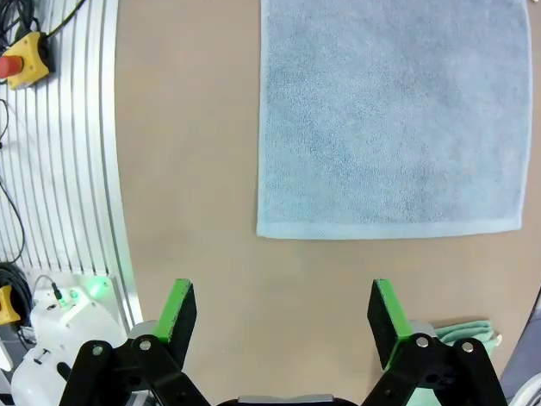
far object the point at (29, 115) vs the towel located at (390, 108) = point at (29, 115)
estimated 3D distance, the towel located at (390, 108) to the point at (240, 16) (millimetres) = 176
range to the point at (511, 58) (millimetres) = 265
